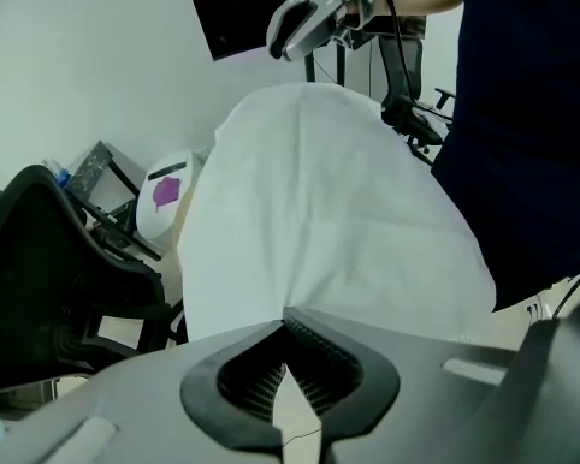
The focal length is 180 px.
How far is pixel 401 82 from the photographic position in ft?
3.251

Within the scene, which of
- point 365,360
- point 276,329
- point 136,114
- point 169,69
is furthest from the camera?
point 136,114

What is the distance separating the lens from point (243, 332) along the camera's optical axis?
8.9cm

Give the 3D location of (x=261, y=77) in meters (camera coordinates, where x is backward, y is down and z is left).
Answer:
(-0.905, -0.961, 0.168)

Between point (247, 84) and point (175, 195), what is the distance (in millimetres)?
805

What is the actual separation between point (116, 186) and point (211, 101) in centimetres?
96.2

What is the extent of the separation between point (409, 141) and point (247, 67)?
136.6cm

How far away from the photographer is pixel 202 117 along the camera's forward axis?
974 millimetres

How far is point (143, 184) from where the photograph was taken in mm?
956

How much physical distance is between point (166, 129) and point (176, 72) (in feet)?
1.202

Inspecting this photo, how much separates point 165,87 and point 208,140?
0.448 metres

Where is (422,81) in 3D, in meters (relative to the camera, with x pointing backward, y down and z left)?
(-1.057, -1.261, -1.148)

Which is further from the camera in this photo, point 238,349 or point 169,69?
point 169,69

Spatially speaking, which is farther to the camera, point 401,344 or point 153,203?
point 153,203

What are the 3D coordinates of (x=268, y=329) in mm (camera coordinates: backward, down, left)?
(-96, 56, 11)

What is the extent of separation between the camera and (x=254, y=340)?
81 millimetres

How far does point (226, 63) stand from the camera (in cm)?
76.7

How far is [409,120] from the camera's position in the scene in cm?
101.5

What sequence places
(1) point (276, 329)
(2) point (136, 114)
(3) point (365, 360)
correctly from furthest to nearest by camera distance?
(2) point (136, 114), (1) point (276, 329), (3) point (365, 360)

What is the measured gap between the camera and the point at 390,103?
3.518ft

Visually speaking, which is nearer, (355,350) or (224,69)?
(355,350)

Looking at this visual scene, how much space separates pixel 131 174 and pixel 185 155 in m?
0.522

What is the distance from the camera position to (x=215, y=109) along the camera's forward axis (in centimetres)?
96.8
